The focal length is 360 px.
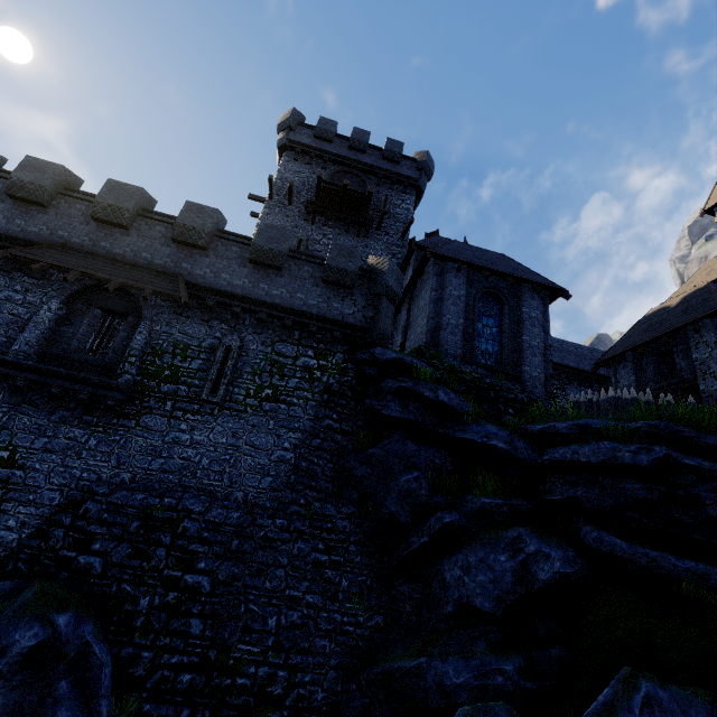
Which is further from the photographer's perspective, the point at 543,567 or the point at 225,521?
the point at 225,521

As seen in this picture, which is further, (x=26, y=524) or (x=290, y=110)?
(x=290, y=110)

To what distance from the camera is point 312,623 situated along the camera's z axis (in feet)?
33.4

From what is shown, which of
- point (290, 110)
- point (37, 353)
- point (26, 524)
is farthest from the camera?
point (290, 110)

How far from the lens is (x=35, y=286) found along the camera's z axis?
12867 mm

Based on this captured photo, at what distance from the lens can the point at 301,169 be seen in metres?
24.9

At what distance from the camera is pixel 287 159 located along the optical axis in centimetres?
2497

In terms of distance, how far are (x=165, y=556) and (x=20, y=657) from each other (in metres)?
3.24

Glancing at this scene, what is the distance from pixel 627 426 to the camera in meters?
10.5

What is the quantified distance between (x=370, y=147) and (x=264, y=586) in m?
27.5

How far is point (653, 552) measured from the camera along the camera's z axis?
333 inches

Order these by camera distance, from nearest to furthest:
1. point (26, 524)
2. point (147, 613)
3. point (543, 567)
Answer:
point (543, 567)
point (147, 613)
point (26, 524)

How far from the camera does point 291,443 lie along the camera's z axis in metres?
12.6

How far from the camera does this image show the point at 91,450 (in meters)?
11.3

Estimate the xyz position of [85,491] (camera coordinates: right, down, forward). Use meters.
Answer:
(-8.28, 4.03, 10.88)

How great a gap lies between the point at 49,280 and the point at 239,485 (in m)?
10.2

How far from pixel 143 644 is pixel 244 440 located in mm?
5732

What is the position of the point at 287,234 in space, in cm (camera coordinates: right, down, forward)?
(-293, -509, 1474)

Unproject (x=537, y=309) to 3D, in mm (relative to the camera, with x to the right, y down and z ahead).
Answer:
(8325, -2271, 16703)

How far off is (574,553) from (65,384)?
1561 cm

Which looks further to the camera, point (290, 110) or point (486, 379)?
point (290, 110)

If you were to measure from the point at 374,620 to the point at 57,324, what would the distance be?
14.6m

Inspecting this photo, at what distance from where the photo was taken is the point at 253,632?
9961 mm
